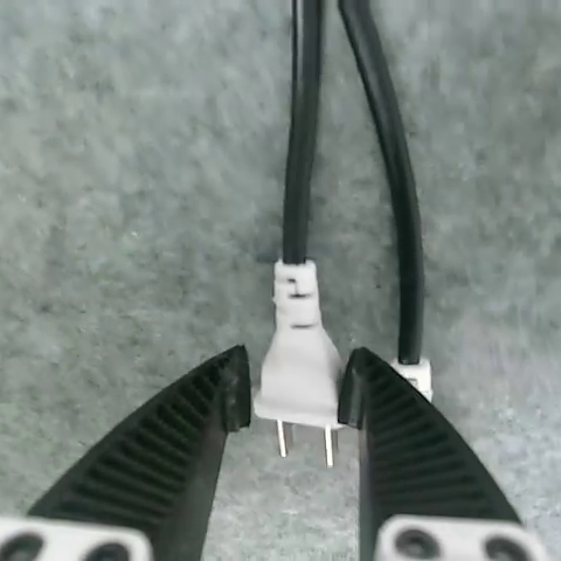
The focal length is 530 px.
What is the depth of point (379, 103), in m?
0.111
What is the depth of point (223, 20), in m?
0.106
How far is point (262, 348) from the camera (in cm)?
14.1
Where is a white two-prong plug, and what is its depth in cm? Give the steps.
Location: (299, 372)
Opposite edges: (263, 361), (342, 364)
Apparent size = √((342 - 263)² + (364 - 361)²) = 79 px
Actual size ≈ 1.9 cm
Depth = focal length × actual size / apparent size = 530 × 1.9 / 79 = 12.7 cm
